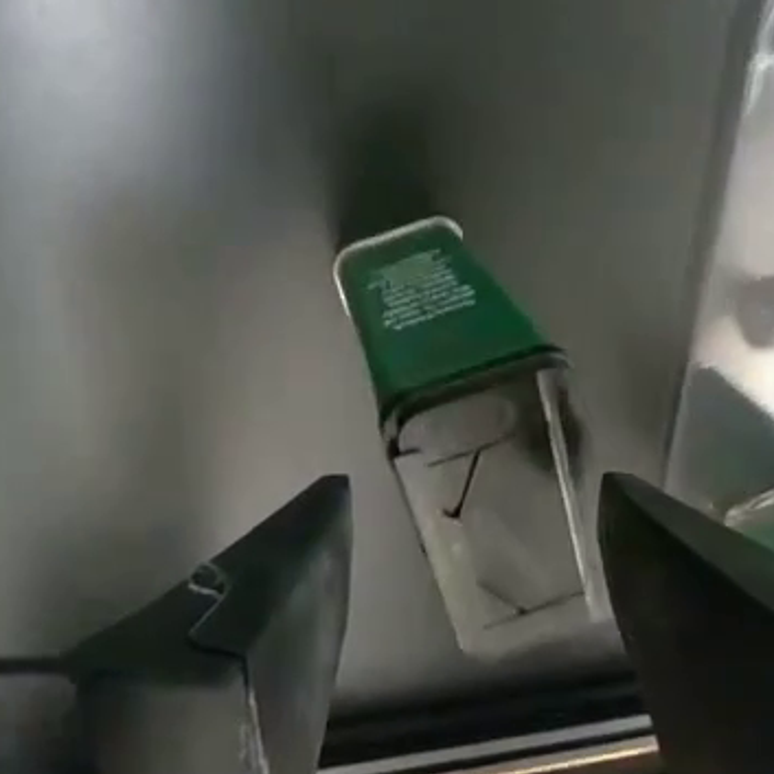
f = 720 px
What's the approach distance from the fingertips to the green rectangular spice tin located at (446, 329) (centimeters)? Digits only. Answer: 2.0
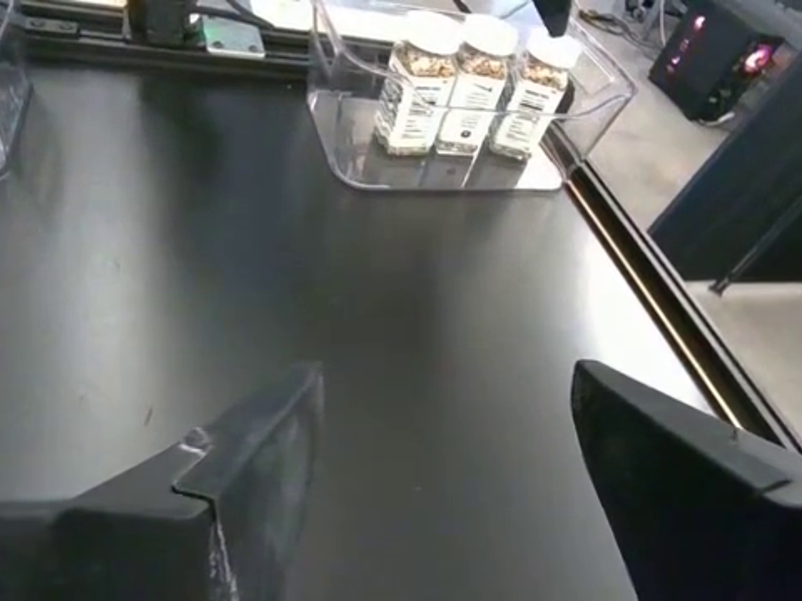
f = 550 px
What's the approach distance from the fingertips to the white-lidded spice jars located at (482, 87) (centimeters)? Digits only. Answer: 38.6
